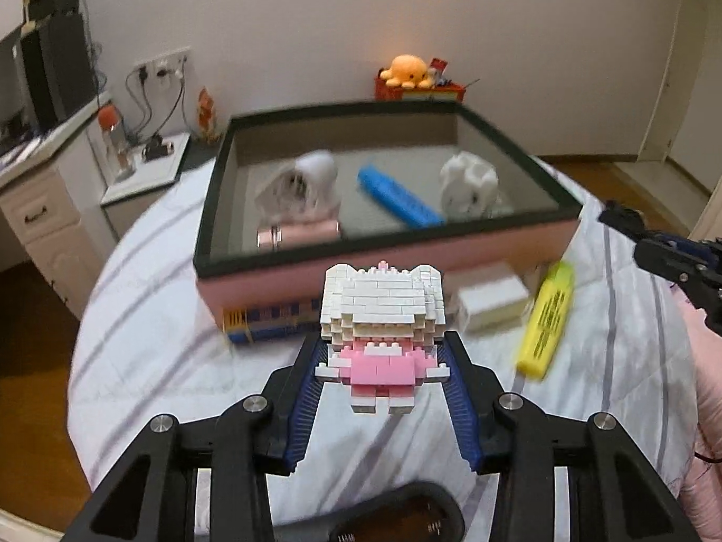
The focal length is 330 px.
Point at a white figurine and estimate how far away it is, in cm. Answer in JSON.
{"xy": [469, 185], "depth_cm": 25.2}
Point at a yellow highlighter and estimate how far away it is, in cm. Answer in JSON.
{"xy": [545, 322], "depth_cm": 19.7}
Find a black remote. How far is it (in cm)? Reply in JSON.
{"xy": [387, 533], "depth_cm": 10.9}
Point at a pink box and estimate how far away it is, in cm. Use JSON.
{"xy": [281, 287], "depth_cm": 18.6}
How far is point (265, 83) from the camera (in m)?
1.096
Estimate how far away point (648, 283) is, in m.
0.237
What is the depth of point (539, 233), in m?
0.223
